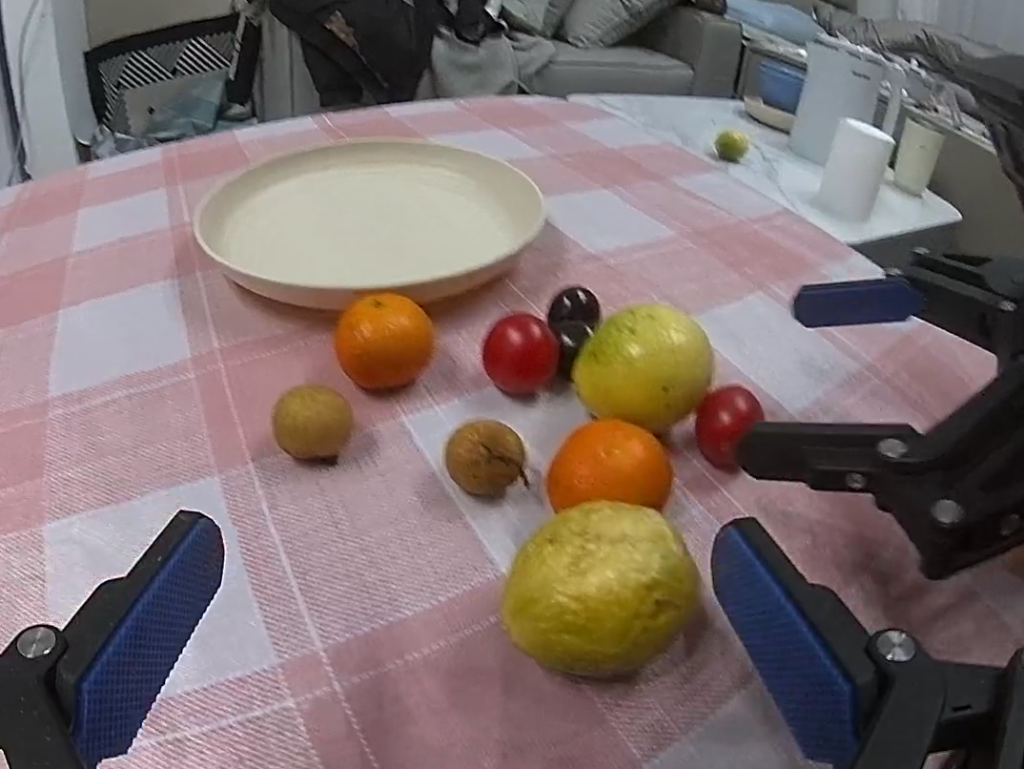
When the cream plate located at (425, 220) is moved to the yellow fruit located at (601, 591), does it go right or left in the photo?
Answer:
right
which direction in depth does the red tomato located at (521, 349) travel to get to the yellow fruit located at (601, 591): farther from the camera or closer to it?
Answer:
closer
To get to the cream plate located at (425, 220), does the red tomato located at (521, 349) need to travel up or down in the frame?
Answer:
up
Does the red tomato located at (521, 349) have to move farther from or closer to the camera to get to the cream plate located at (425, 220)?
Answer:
farther
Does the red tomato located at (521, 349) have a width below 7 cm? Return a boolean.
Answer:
True
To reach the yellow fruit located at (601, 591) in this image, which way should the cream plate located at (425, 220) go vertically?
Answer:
down
